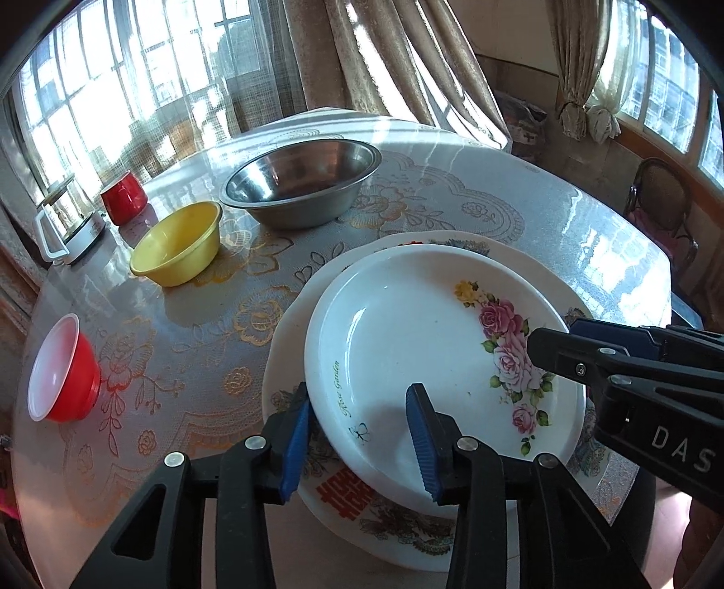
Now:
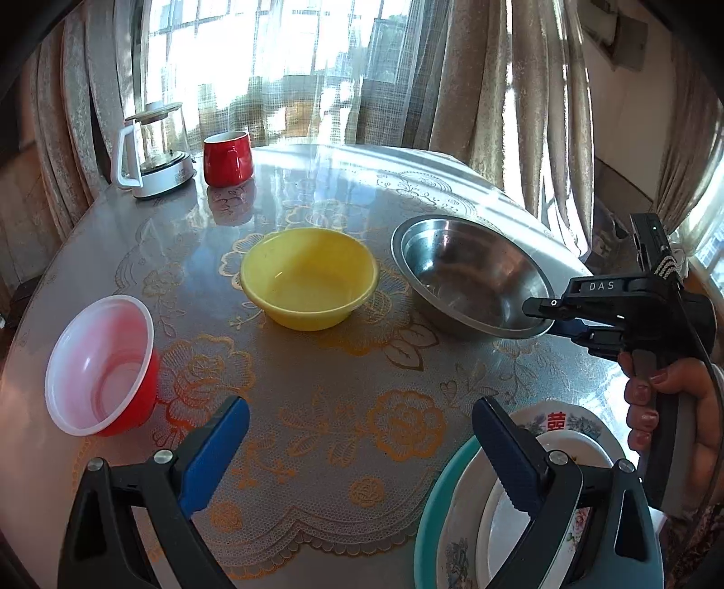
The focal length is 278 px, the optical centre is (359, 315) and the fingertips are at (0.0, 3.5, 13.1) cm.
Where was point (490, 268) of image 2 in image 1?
[316, 168]
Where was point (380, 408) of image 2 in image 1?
[243, 310]
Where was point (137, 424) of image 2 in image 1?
[91, 405]
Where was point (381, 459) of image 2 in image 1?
[246, 349]
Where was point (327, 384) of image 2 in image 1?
[203, 311]
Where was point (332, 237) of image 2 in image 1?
[191, 209]
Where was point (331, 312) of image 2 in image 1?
[182, 254]
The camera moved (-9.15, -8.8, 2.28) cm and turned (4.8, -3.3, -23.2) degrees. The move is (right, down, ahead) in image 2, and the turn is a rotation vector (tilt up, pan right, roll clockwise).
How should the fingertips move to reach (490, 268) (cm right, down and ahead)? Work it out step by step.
Same point in image 1: (316, 168)
Lens distortion: too large to triangulate
Depth by eye ≈ 28.2 cm
Right of the camera ≈ 14.6 cm
Down from the camera ≈ -5.2 cm
From the fingertips = (right, down, depth) - fingertips = (14.6, -5.2, 28.2) - (0.0, 3.5, 13.1) = (14.6, -8.7, 15.1) cm
Between the fingers? no
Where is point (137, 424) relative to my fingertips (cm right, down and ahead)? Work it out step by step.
Same point in image 1: (91, 405)
Lens distortion: too large to triangulate
Depth by eye ≈ 14.1 cm
Right of the camera ≈ -16.1 cm
Down from the camera ≈ 7.8 cm
From the fingertips = (right, down, depth) - fingertips = (-16.1, 7.8, 14.1) - (0.0, 3.5, 13.1) = (-16.1, 4.3, 1.0) cm
Between the fingers? no
